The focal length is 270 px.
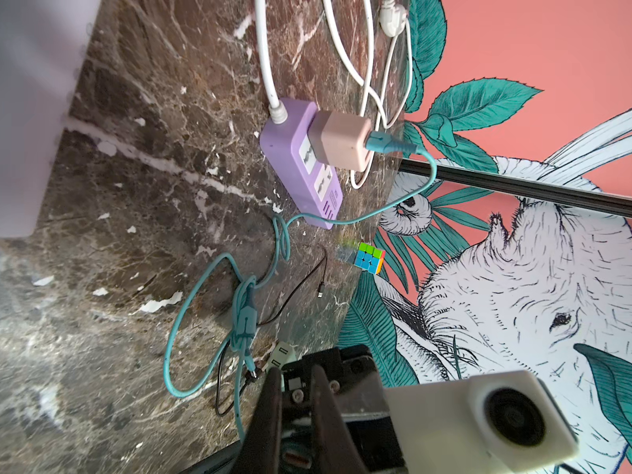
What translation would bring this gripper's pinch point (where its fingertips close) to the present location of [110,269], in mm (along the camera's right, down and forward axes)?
(-102, -32, 37)

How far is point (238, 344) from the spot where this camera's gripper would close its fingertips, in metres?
0.155

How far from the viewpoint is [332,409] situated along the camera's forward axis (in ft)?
0.244

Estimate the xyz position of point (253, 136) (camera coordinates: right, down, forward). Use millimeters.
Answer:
(-51, -75, 207)

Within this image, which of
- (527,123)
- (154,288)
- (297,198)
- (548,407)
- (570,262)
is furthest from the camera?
(570,262)

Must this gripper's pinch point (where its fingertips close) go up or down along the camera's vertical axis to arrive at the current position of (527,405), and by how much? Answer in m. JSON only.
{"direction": "down", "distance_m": 0.025}

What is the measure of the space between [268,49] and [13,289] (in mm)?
186

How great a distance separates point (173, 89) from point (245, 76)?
6.0 cm

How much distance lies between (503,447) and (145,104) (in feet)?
0.759

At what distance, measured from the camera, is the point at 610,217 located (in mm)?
761

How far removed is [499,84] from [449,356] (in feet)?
2.047

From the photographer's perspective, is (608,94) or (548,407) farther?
(608,94)

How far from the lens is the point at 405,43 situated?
1.768ft

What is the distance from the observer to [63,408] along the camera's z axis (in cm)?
13.1

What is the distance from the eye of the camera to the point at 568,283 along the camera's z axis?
0.728m

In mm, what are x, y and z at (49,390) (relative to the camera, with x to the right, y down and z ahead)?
(-132, 71, 123)

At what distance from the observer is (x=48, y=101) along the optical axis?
79 millimetres

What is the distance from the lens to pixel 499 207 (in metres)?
0.840

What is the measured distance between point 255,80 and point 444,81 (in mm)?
619

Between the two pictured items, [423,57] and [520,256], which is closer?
[423,57]

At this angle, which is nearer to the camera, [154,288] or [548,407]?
[548,407]

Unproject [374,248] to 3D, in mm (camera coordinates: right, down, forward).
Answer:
(136, 24, 652)

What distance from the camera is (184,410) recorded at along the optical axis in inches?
8.77

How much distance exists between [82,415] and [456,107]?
84.2 centimetres

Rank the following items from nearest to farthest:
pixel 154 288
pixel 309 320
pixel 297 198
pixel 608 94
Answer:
pixel 154 288 < pixel 297 198 < pixel 309 320 < pixel 608 94

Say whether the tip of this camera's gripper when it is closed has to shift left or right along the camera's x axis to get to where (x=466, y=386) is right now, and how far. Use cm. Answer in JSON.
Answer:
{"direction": "right", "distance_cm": 8.5}

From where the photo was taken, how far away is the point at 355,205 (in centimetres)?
53.9
